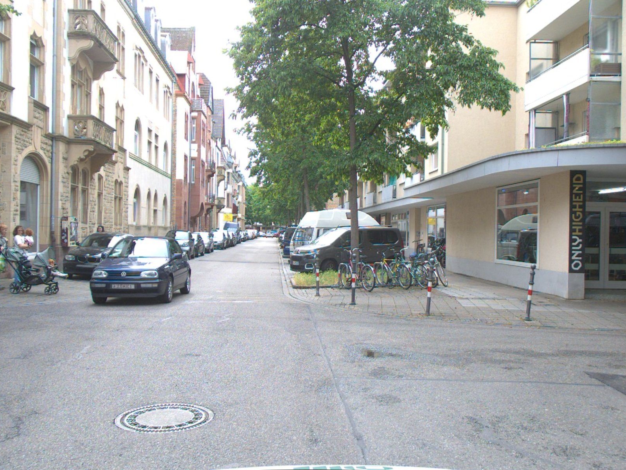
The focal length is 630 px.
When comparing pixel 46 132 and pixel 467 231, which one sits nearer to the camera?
pixel 46 132

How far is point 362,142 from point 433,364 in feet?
43.8

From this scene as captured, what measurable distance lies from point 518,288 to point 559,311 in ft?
12.0

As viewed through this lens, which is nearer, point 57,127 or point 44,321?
point 44,321

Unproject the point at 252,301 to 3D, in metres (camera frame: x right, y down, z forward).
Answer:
(-1.29, 1.35, 13.58)

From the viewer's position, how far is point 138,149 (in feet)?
120

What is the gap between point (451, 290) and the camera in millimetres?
16466

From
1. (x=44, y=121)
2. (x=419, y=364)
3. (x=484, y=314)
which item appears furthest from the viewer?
(x=44, y=121)

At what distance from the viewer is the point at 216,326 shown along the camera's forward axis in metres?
9.87

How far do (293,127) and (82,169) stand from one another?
883 cm

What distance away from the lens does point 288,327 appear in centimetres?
983

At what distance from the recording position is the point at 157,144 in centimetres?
4184

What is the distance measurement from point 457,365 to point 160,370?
3.26 meters

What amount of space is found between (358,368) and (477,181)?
14172 millimetres

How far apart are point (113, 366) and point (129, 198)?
1118 inches

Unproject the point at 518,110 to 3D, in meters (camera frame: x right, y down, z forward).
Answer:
(9.96, -5.74, 30.54)

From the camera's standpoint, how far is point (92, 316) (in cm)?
1115

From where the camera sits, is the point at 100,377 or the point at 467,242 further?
the point at 467,242

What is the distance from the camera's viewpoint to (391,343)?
8.51 meters

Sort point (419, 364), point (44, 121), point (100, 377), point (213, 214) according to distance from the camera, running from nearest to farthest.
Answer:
point (100, 377) → point (419, 364) → point (44, 121) → point (213, 214)

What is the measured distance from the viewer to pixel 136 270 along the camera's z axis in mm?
13467

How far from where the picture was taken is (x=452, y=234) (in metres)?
25.5

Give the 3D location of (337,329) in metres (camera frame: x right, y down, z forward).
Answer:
(0.37, 1.38, 9.70)
